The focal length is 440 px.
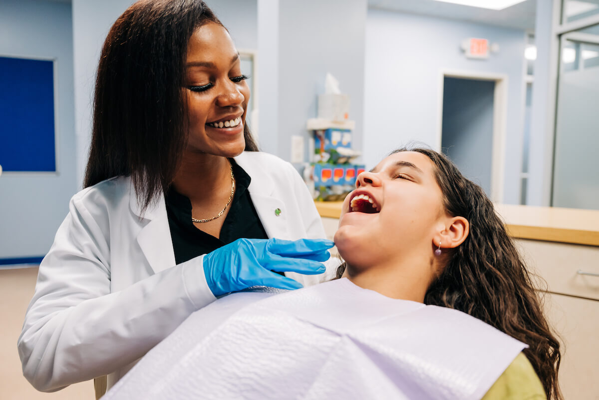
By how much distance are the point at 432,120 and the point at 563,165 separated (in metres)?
1.52

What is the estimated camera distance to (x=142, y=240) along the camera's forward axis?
102cm

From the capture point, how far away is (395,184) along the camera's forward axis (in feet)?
3.34

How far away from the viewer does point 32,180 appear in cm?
475

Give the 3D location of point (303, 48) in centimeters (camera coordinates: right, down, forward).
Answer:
(2, -88, 255)

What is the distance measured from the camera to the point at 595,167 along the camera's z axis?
3.55m

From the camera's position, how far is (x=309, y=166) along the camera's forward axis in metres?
2.58

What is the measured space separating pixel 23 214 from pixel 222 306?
4.85 meters

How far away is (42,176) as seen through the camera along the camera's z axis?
15.7 ft

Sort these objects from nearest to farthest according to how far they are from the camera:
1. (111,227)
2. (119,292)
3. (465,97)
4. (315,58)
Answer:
(119,292) → (111,227) → (315,58) → (465,97)

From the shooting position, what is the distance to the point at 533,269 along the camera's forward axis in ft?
5.24

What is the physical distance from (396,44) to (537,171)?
195 centimetres

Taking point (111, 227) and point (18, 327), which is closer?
point (111, 227)

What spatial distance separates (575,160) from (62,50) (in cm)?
518

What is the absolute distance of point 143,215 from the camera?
1033mm

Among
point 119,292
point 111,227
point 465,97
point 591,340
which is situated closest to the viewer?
point 119,292

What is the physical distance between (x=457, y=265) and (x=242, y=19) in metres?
3.67

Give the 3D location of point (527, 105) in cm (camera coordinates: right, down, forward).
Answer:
(300, -124, 575)

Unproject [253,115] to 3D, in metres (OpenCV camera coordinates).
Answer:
(-0.37, -0.69, 3.58)

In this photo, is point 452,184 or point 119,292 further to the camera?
point 452,184

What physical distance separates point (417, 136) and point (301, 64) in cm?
265

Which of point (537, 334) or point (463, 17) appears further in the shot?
point (463, 17)

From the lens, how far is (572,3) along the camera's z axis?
138 inches
